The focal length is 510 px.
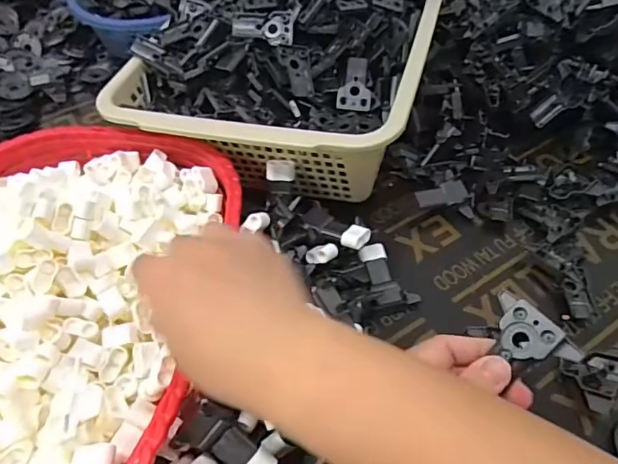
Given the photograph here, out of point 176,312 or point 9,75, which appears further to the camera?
point 9,75

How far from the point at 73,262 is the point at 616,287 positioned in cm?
47.1

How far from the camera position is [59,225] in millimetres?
404

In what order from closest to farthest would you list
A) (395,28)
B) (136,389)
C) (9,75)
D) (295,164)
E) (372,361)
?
(372,361)
(136,389)
(295,164)
(395,28)
(9,75)

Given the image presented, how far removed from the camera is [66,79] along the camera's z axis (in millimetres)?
684

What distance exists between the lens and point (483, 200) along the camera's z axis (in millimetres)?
527

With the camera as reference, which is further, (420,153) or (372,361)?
(420,153)

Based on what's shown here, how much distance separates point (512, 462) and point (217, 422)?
184 millimetres

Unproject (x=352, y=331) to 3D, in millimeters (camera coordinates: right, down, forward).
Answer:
(21, 49, 252)

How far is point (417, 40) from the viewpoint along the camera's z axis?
494 mm

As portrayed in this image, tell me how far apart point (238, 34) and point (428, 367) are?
0.394m

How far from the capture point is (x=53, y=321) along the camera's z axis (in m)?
0.372

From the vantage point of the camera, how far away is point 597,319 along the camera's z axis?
44.4 centimetres

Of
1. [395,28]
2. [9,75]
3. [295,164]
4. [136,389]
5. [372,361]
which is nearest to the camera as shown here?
[372,361]

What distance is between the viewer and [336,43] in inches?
20.83

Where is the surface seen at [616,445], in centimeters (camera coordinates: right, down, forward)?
(23.0, 15.9, 37.5)

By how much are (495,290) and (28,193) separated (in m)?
0.401

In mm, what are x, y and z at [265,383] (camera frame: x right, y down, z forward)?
(-20, 71, 241)

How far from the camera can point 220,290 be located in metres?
0.261

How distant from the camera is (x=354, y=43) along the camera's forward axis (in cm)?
52.4

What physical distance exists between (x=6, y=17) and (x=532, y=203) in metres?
0.740

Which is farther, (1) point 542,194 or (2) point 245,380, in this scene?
(1) point 542,194

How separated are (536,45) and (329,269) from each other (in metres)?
0.345
